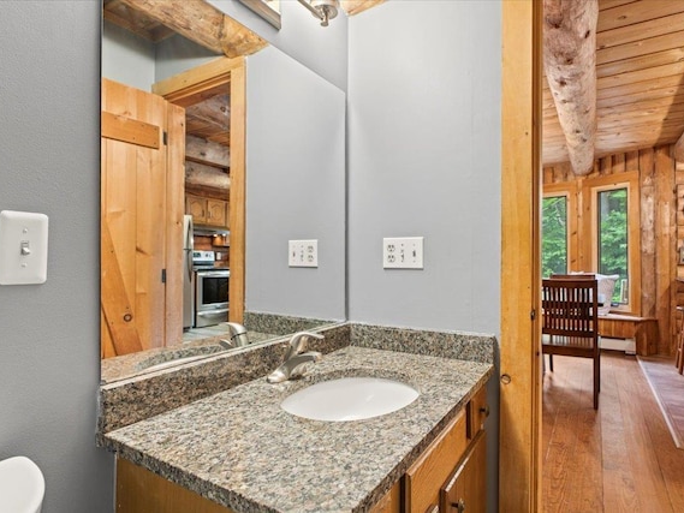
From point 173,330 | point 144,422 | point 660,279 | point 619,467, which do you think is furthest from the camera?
point 660,279

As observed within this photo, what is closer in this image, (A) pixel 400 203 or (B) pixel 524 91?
(B) pixel 524 91

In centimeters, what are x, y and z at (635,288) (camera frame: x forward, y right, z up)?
(495, 354, -39)

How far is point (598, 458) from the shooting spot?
2302 millimetres

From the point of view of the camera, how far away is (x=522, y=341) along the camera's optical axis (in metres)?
1.25

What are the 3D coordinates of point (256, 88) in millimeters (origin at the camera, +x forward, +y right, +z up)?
(1355, -273, 541)

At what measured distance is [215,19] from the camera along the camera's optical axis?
118 cm

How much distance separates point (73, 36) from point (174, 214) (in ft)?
1.38

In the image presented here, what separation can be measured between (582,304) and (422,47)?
2590 millimetres

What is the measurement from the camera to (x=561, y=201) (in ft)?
18.4

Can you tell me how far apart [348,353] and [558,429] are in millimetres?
2012

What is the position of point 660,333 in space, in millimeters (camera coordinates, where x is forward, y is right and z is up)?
(4740, 3693, -891)

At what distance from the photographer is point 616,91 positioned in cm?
324

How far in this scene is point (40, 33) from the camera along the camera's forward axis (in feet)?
2.45

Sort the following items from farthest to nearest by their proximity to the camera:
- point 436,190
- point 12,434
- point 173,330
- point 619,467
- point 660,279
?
point 660,279 → point 619,467 → point 436,190 → point 173,330 → point 12,434

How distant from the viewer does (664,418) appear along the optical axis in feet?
9.27

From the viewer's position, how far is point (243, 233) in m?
1.35

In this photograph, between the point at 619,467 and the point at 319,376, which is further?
the point at 619,467

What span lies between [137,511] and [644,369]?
4.78 metres

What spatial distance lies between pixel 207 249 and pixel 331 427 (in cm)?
63

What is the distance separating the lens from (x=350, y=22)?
1.65 m

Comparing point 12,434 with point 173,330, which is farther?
point 173,330

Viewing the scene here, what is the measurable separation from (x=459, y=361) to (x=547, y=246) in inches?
203
